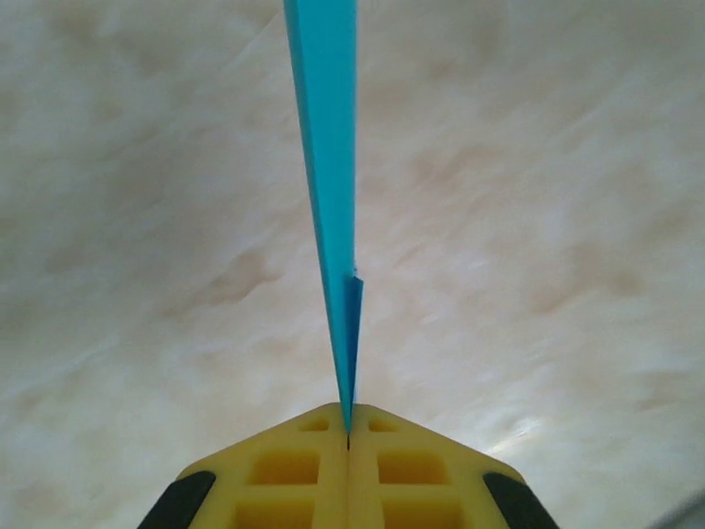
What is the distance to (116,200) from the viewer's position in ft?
0.93

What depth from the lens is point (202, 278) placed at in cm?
28.2

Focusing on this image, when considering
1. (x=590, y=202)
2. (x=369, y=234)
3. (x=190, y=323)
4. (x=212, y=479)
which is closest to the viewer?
(x=212, y=479)

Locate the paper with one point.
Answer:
(326, 165)

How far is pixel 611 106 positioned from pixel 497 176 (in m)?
0.12

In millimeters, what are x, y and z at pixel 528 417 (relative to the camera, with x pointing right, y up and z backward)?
(126, -103, -297)

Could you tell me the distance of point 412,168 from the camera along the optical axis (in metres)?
0.31

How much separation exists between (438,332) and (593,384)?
120mm

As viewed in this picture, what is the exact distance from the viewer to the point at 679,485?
304 millimetres

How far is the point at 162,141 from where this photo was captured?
0.958ft

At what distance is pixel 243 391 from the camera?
274 millimetres

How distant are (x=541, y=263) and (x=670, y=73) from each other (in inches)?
8.31

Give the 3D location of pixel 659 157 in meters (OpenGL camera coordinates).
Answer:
(0.254, 0.090, -0.346)

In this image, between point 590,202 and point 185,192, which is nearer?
point 185,192

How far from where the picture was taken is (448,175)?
1.041 ft

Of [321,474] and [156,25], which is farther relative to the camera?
[156,25]

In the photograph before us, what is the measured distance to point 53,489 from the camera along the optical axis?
9.88 inches

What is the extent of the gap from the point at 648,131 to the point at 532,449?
268mm
